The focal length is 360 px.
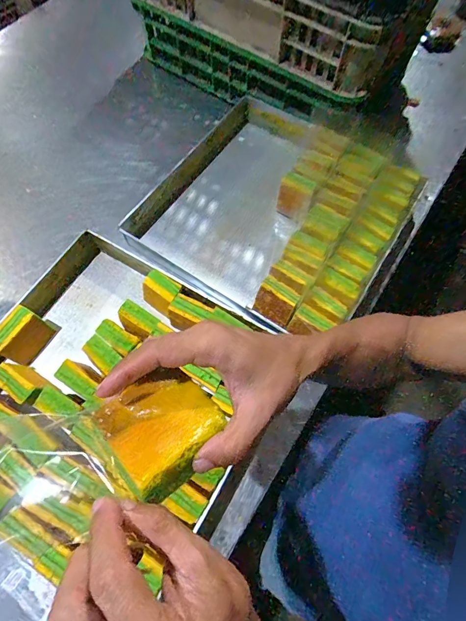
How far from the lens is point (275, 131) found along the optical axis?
839 mm

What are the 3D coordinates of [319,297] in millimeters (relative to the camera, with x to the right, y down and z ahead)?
(145, -21, 600)

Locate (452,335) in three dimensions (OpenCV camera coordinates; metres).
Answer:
(0.197, 0.022, 0.321)

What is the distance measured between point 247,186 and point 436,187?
1.343ft

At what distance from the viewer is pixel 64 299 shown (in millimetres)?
670

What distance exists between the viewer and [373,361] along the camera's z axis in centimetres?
35.8

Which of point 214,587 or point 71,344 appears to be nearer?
point 214,587

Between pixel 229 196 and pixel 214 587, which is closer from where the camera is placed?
pixel 214 587

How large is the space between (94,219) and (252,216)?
332 mm

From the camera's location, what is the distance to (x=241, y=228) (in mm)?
747

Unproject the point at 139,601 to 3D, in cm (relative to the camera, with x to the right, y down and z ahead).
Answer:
(-4.2, 13.2, 16.2)

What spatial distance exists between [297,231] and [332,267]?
90 mm

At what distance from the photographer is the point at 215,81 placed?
2.643ft

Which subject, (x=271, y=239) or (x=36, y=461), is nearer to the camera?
(x=36, y=461)

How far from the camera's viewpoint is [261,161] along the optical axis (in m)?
0.782

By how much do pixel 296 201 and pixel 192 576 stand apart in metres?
0.644

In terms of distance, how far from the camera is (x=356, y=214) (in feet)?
2.125

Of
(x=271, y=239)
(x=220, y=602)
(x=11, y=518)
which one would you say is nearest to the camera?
(x=220, y=602)

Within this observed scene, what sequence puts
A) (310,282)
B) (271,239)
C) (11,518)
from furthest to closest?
(271,239) → (310,282) → (11,518)

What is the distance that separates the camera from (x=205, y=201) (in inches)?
29.95

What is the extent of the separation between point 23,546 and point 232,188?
2.345ft

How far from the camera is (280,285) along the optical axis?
0.609 m

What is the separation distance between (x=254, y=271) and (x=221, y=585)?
1.821 feet
